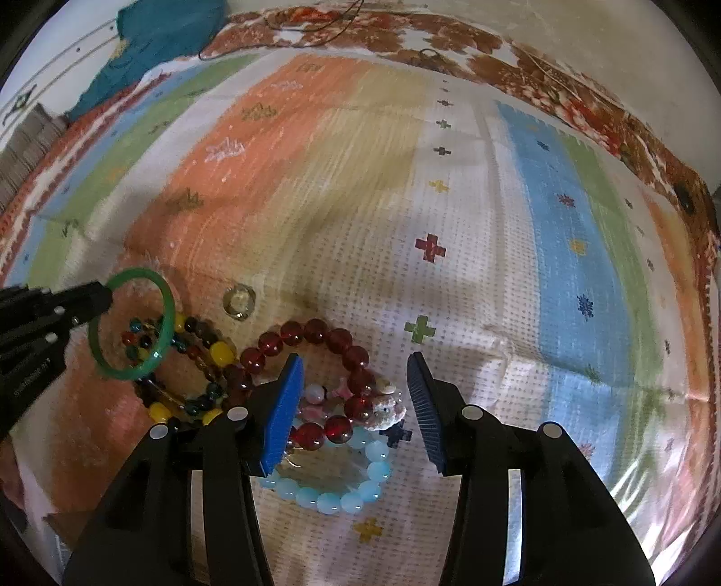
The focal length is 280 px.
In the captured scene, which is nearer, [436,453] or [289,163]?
[436,453]

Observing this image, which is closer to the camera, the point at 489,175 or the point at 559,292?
the point at 559,292

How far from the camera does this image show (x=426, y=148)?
0.213 m

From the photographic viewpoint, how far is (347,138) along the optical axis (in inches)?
8.30

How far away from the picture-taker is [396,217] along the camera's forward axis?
174 mm

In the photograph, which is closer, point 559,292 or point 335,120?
point 559,292

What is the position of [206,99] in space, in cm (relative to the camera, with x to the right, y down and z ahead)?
(-18.8, -24.0, 23.8)

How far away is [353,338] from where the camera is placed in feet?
0.458

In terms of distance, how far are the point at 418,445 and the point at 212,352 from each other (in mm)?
117

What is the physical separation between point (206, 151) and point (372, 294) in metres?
0.200

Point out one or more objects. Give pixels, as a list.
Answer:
- dark red bead bracelet (316, 331)
- small ring (239, 302)
- pale blue bead bracelet (334, 501)

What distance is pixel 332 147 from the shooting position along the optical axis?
0.205m

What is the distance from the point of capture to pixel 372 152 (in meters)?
0.204

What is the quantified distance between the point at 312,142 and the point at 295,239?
0.343 ft

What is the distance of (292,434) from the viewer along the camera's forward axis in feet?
0.356

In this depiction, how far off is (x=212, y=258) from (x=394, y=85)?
29.5 centimetres

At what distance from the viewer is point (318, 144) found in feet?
0.674

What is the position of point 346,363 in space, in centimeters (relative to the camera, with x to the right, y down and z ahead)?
(-0.6, 3.3, 13.1)
